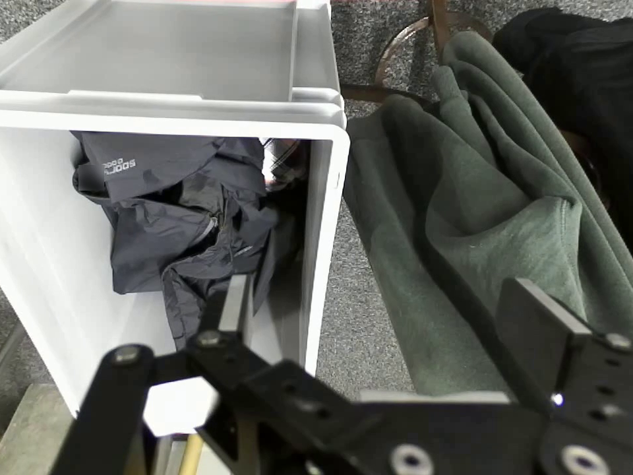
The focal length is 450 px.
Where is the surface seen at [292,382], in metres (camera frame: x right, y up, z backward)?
(-0.005, -0.030, -0.093)

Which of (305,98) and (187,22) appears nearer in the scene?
(305,98)

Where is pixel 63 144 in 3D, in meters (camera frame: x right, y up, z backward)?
(-0.364, 0.134, -0.625)

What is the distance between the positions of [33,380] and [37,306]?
1799 mm

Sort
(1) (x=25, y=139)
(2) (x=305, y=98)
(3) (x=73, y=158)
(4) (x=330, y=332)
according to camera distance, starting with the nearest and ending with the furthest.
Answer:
(2) (x=305, y=98) → (1) (x=25, y=139) → (3) (x=73, y=158) → (4) (x=330, y=332)

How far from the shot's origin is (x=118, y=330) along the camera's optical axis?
0.875 meters

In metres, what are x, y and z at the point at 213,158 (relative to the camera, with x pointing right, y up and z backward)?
(-0.145, 0.110, -0.623)

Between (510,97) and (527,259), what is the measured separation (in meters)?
0.263

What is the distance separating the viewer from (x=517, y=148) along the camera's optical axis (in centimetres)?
45.1

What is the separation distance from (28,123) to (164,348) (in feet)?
1.951

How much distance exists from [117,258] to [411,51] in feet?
2.622

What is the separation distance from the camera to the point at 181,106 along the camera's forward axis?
40.2 cm

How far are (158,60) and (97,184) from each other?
220mm

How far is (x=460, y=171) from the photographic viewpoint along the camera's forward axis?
44.9 cm

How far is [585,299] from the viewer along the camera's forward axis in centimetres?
37.0

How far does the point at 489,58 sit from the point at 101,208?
639 millimetres

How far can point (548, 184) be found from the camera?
392mm

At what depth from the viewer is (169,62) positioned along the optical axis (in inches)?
19.92

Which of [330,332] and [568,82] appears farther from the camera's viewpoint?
[330,332]

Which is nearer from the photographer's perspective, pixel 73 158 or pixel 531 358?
pixel 531 358

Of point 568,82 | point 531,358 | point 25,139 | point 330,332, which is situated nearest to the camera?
point 531,358

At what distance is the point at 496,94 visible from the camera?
1.783ft

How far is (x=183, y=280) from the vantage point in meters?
0.793
